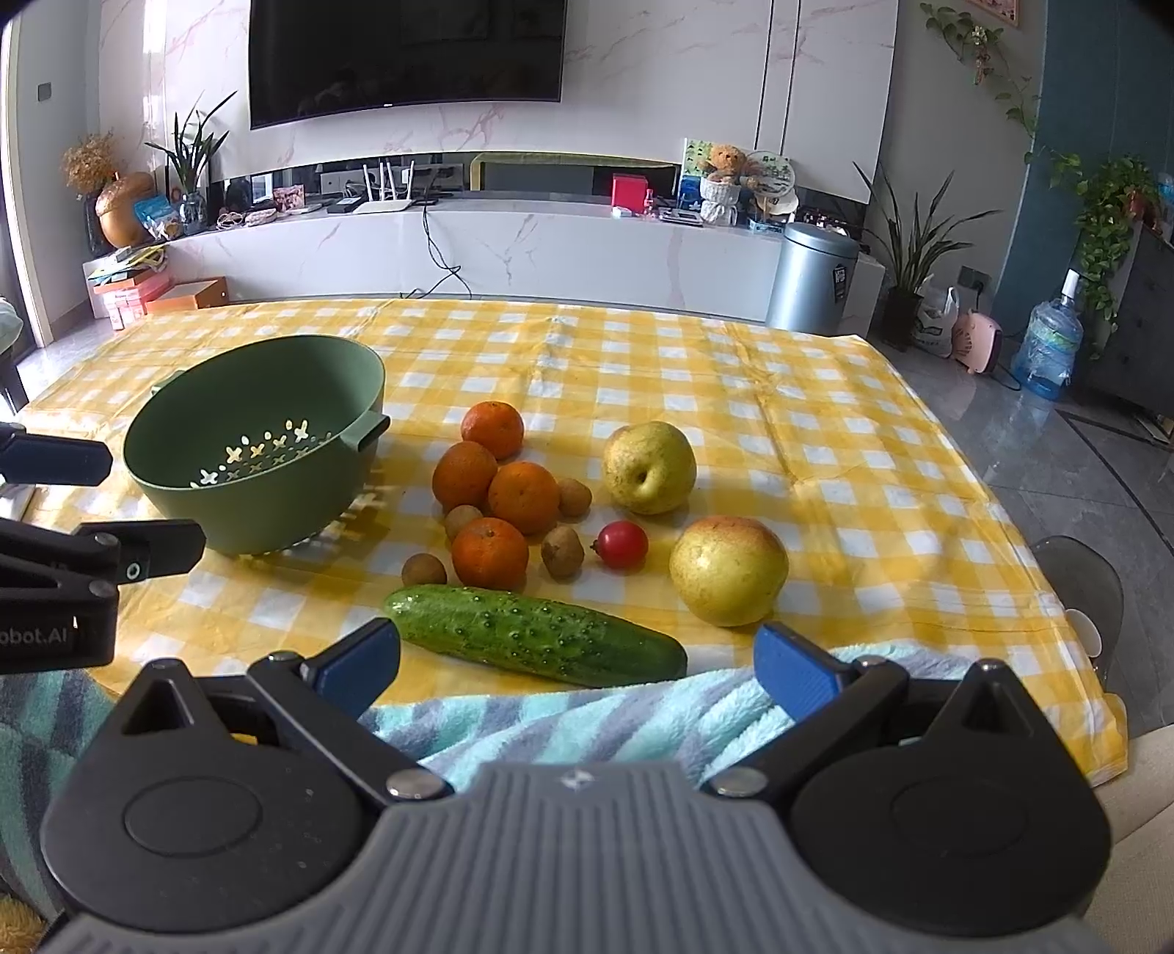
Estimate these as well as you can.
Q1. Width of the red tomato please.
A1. roughly 3.1cm

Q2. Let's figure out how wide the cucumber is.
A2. roughly 3.7cm

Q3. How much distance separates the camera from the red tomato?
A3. roughly 32.7cm

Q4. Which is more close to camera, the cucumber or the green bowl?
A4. the cucumber

